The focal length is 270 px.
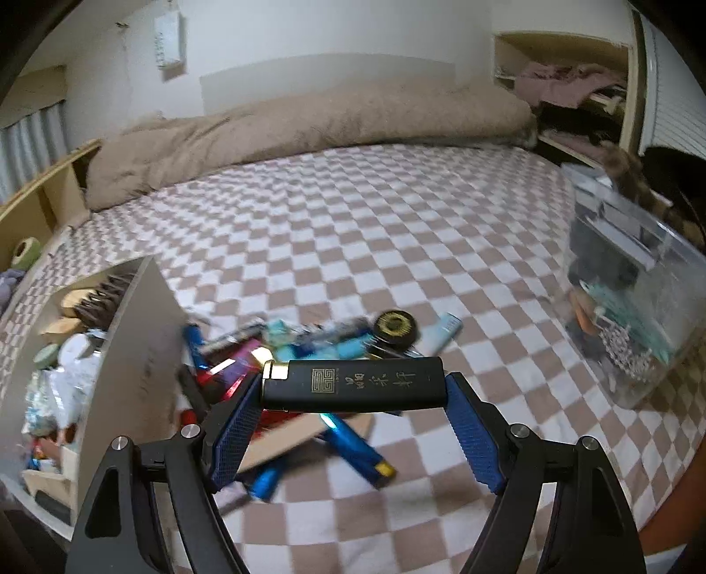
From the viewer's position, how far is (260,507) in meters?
0.169

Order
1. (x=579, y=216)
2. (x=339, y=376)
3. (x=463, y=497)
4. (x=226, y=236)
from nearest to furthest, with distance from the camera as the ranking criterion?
(x=339, y=376) → (x=463, y=497) → (x=579, y=216) → (x=226, y=236)

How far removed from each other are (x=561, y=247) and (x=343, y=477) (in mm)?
517

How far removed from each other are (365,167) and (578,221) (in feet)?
1.901

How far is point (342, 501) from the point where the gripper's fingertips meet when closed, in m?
0.129

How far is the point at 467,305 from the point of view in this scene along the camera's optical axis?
318 mm

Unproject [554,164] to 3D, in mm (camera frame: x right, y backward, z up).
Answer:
(789, -755, 552)

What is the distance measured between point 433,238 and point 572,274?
0.755ft

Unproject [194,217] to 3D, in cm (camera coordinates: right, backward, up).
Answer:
(-38.4, -54.7, 20.9)

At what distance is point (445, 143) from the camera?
0.817 m

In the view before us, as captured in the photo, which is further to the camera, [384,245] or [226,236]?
[226,236]

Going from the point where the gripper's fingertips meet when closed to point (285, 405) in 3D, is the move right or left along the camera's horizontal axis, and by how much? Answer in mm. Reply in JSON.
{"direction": "left", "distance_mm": 30}

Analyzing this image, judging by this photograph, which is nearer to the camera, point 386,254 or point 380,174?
point 386,254

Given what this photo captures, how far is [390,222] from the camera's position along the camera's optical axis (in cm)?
46.6

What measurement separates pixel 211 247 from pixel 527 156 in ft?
3.622

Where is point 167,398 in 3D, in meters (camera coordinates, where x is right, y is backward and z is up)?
(-0.203, -0.233, -0.102)

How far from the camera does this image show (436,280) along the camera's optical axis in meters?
0.355

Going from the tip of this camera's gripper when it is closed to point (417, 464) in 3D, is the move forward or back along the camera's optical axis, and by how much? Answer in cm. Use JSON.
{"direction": "forward", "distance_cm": 6.5}

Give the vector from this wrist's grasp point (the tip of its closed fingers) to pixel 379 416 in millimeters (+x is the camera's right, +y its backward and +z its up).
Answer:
(21, -102, -64)

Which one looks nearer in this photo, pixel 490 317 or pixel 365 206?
pixel 490 317

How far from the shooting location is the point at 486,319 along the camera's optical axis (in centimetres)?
30.1

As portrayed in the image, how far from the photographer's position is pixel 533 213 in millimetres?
491

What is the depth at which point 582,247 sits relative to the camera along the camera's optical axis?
0.244 m

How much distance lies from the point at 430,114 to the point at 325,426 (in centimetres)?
97.0

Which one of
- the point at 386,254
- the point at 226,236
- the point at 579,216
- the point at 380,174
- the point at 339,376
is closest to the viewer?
the point at 339,376

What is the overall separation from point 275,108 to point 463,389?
3.517 ft

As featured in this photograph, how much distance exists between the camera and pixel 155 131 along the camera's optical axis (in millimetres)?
689
